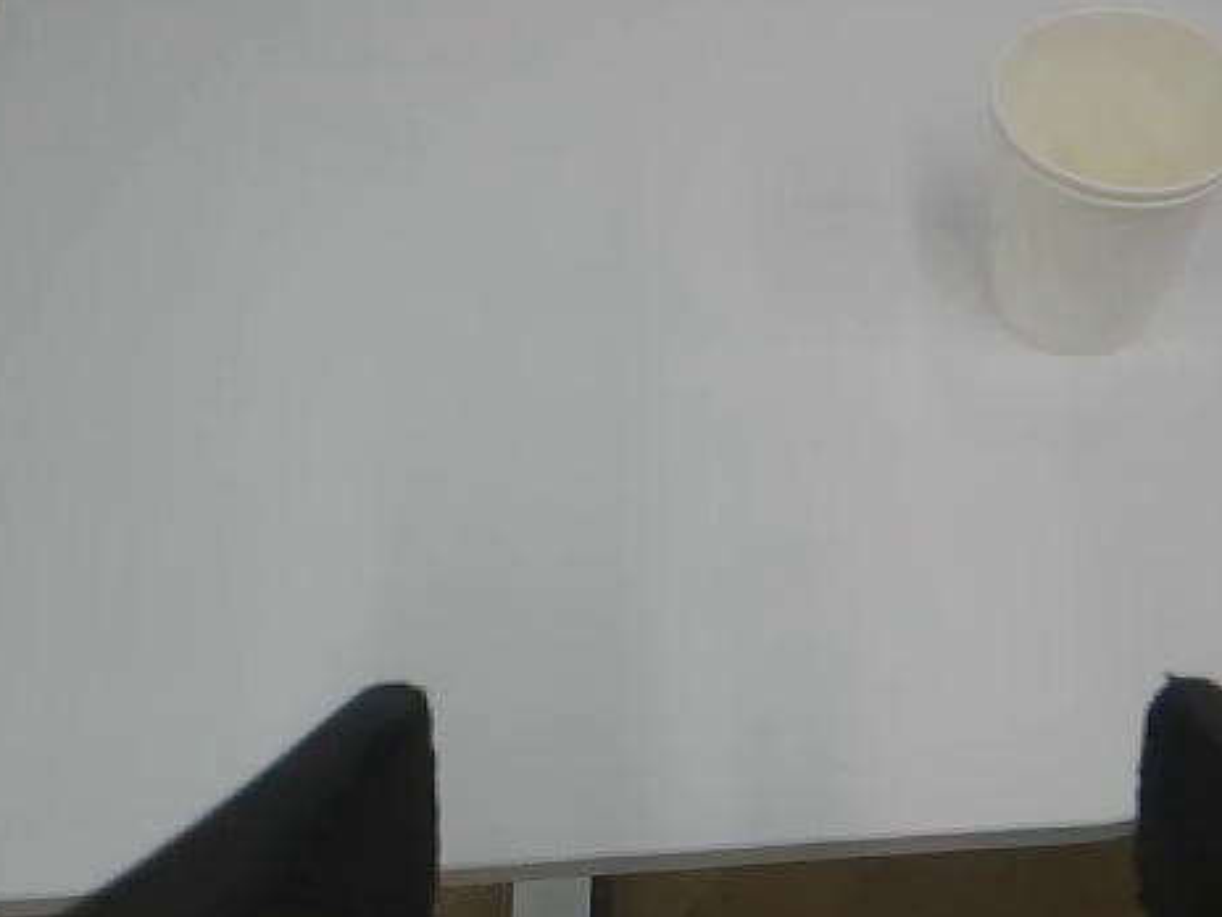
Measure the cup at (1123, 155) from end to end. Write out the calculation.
Physical size: about 10.2 cm
Endpoints: (1121, 9), (1126, 341)
Apparent size = sqrt((1126 - 1121)^2 + (341 - 9)^2) = 332 px
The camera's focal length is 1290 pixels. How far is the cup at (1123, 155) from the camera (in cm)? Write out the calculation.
Distance = focal length * physical size / apparent size = 1290 * 10.2 / 332 = 39.6 cm
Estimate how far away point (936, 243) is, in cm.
46.0
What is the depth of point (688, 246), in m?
0.462
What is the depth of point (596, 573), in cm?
39.4
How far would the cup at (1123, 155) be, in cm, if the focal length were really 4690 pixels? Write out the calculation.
Distance = focal length * physical size / apparent size = 4690 * 10.2 / 332 = 144.1 cm
